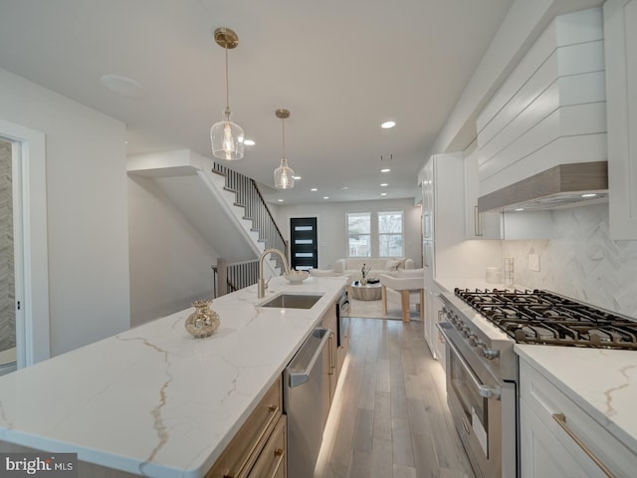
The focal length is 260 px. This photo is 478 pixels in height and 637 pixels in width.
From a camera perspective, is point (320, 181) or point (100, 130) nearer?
point (100, 130)

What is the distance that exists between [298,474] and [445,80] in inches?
104

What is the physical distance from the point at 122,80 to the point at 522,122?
2.67 metres

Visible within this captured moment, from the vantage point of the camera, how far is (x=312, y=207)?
9.02 meters

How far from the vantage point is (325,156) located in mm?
3836

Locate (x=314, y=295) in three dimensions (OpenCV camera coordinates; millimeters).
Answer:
(-38, 477, 2186)

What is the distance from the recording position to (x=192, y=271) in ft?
17.7

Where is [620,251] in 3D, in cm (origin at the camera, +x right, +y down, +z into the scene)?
(150, 6, 128)

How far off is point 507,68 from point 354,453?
2490 mm

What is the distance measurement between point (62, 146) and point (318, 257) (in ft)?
24.1

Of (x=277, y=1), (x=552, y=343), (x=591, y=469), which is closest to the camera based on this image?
(x=591, y=469)

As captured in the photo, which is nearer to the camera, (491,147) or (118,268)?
(491,147)

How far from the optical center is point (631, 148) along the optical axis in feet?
2.90

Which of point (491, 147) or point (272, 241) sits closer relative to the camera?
point (491, 147)

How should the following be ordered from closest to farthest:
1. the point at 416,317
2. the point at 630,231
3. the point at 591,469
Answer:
the point at 591,469
the point at 630,231
the point at 416,317

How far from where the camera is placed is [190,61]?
68.5 inches

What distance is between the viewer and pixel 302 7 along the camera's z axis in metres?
1.34

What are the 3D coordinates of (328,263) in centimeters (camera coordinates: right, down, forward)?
(36, 84, 886)

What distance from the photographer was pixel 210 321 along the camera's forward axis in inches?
47.3

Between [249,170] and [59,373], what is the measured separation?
13.2ft

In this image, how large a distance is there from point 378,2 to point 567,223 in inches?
68.1

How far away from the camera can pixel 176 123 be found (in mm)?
2729

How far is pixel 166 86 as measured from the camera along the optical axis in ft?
6.71
